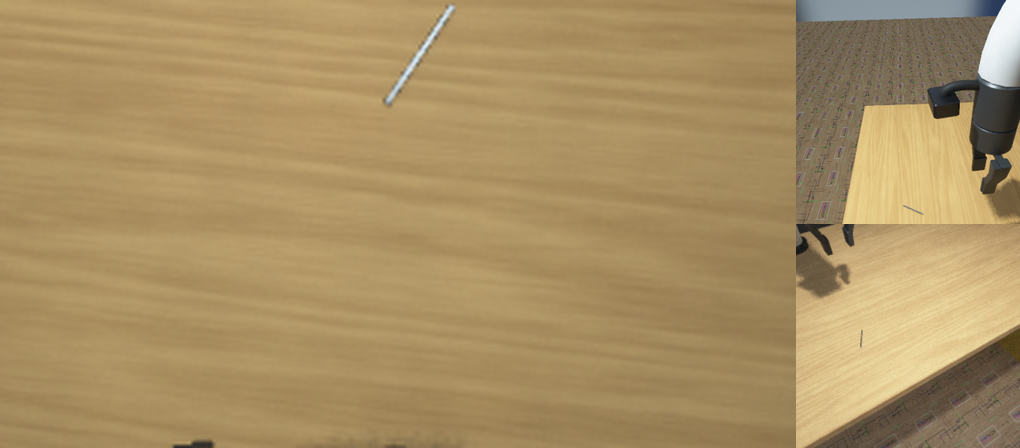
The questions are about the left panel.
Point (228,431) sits 327 mm from the camera.
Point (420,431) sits 336 mm from the camera.
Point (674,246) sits 338 mm from the camera.
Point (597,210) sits 332 mm from the camera.
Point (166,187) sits 311 mm from the camera.
